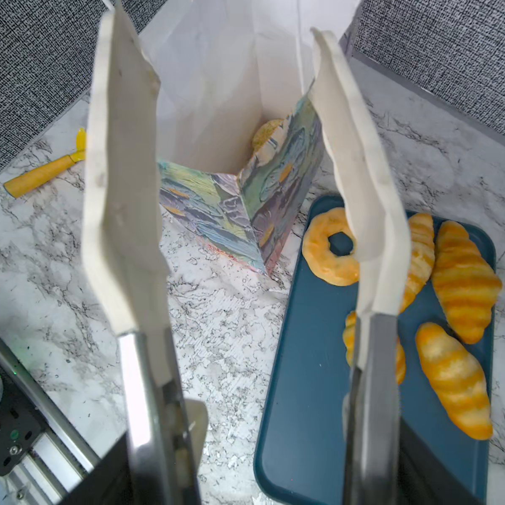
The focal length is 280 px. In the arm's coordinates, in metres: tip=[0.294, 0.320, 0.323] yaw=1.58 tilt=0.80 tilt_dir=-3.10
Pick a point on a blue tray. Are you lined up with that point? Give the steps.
Blue tray: at (301, 444)
Spot straight below the gripper: (276, 361)
Error right in the image ~ 0.031 m
Error up in the image ~ -0.091 m
Image right, in the arm's axes = (cos(yaw), sin(yaw)) = (cos(1.58), sin(1.58)) = (-0.009, 1.000)
Image up, in the arm's axes = (-sin(yaw), cos(yaw)) = (-1.000, -0.009)
Move = error right * image right + error up * image up = 0.031 * (-0.009, 1.000) + (-0.091) * (-1.000, -0.009) = (0.091, 0.032) m
Target = tip + move = (0.294, 0.320) + (0.091, 0.032) = (0.385, 0.352) m
Distance to move = sqrt(0.091**2 + 0.032**2) = 0.096 m
Lined up (within 0.02 m)? 0.096 >= 0.02, so no
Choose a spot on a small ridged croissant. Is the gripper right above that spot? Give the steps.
Small ridged croissant: at (422, 248)
Spot straight below the gripper: (276, 361)
Error right in the image ~ 0.191 m
Error up in the image ~ 0.129 m
Image right, in the arm's axes = (cos(yaw), sin(yaw)) = (cos(1.58), sin(1.58)) = (-0.009, 1.000)
Image up, in the arm's axes = (-sin(yaw), cos(yaw)) = (-1.000, -0.009)
Move = error right * image right + error up * image up = 0.191 * (-0.009, 1.000) + 0.129 * (-1.000, -0.009) = (-0.131, 0.190) m
Target = tip + move = (0.294, 0.320) + (-0.131, 0.190) = (0.163, 0.510) m
Distance to move = sqrt((-0.131)**2 + 0.190**2) = 0.231 m
Lined up (within 0.02 m)? 0.231 >= 0.02, so no
